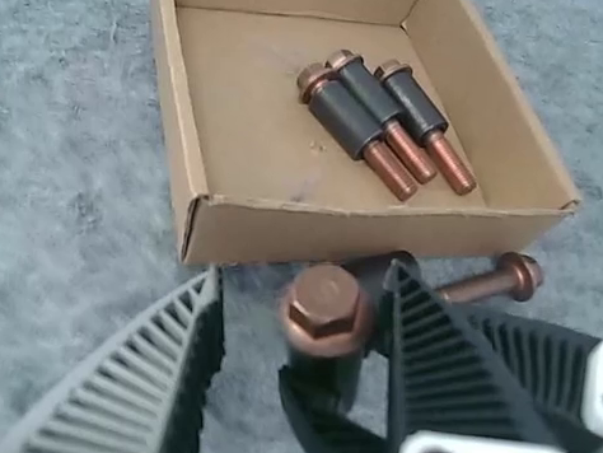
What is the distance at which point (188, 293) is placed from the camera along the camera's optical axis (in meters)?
0.117

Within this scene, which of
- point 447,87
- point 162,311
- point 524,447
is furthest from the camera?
point 447,87

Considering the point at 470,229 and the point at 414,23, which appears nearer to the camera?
the point at 470,229

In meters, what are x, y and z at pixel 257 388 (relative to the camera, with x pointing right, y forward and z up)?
(-0.014, 0.191, -0.053)

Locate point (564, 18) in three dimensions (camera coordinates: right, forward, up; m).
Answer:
(0.180, 0.394, 0.143)

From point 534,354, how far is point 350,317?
0.044 m

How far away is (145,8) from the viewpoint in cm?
28.8

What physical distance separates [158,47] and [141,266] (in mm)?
99

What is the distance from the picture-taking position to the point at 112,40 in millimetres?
268

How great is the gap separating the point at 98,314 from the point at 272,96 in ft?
0.440

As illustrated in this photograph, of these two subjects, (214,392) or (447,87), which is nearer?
(214,392)

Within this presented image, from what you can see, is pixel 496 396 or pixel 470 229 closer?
pixel 496 396

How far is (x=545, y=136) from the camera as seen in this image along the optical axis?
248 millimetres

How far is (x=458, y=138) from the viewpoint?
0.955ft

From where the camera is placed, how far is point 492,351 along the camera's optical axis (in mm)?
103

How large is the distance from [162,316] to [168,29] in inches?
5.75

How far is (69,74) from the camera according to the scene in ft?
0.818

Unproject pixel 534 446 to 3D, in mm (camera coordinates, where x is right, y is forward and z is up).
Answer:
(33, 83, -31)

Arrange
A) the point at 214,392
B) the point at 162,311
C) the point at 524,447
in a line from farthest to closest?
the point at 214,392 > the point at 162,311 > the point at 524,447

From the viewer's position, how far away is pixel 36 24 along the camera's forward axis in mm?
262

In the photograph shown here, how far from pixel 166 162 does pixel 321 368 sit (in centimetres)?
13.5

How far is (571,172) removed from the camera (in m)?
0.300

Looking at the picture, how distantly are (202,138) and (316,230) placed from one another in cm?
7.4
